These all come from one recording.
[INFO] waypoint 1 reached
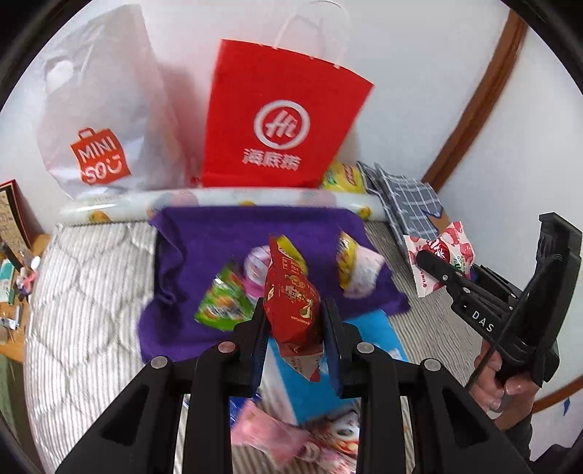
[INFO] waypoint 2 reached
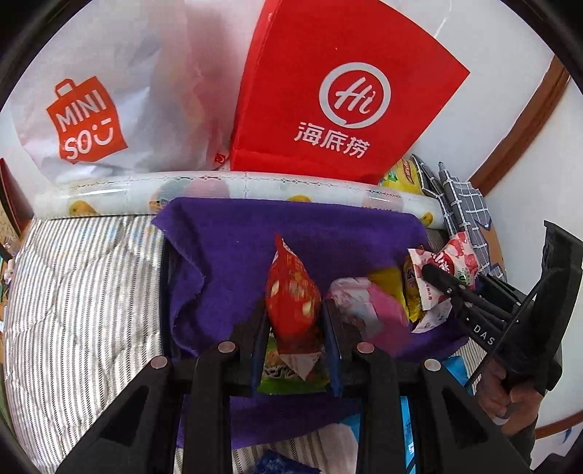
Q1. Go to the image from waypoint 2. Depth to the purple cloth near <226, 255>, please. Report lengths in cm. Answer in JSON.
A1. {"result_cm": 20.9}

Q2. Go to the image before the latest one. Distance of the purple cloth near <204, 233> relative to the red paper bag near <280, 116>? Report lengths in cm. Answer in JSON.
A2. {"result_cm": 20.9}

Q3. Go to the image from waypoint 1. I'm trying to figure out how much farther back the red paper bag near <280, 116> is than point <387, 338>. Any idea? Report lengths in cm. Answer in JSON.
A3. {"result_cm": 6.5}

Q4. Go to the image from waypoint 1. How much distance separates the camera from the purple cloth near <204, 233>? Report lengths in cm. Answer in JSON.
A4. {"result_cm": 31.4}

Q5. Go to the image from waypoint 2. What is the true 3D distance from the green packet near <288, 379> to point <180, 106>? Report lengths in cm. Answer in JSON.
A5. {"result_cm": 25.5}

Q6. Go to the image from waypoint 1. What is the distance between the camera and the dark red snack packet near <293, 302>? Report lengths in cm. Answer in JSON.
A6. {"result_cm": 10.4}

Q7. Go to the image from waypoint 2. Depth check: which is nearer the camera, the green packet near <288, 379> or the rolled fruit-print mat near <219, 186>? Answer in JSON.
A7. {"result": "green packet"}

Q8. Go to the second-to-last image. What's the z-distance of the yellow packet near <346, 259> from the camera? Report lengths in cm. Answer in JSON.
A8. {"result_cm": 32.6}

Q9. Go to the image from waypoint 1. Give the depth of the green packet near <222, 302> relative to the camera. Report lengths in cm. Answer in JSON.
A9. {"result_cm": 22.1}

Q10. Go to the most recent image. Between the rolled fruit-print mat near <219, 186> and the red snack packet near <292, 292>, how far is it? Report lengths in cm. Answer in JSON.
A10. {"result_cm": 14.8}

